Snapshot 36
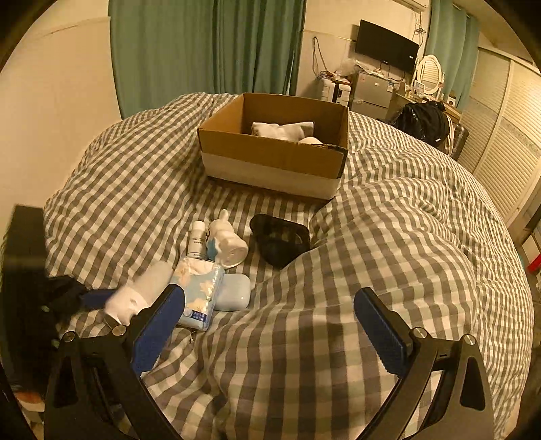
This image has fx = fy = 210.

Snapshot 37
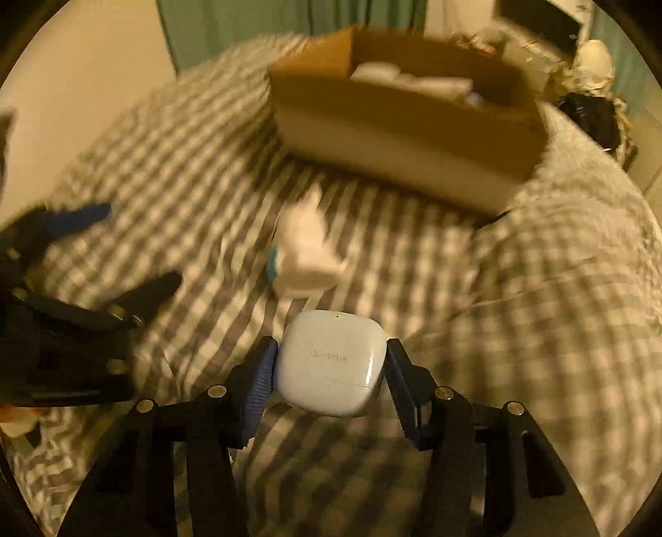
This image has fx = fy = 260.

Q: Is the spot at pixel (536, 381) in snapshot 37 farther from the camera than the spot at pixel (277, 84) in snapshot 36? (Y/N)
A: N.
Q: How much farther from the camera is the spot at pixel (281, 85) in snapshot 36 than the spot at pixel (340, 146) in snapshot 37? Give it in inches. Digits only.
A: 71.4
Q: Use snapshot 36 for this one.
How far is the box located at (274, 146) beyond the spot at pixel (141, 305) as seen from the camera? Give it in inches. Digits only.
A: 3.9
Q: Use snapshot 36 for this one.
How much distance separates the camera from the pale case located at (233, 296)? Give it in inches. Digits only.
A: 8.5
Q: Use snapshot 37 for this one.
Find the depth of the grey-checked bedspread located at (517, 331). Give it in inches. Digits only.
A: 3.8
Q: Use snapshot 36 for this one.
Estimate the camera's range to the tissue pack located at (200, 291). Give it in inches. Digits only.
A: 7.6
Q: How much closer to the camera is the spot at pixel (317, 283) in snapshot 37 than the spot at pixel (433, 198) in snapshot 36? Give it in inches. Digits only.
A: 5.2
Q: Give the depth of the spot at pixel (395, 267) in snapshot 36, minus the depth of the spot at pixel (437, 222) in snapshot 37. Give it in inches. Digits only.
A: -1.9
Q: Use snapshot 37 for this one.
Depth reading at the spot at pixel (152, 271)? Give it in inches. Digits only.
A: 5.7
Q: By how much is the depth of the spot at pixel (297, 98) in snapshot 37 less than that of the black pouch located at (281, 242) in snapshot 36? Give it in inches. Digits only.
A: 3.2
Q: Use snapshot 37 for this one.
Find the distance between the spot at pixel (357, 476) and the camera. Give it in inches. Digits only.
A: 3.3
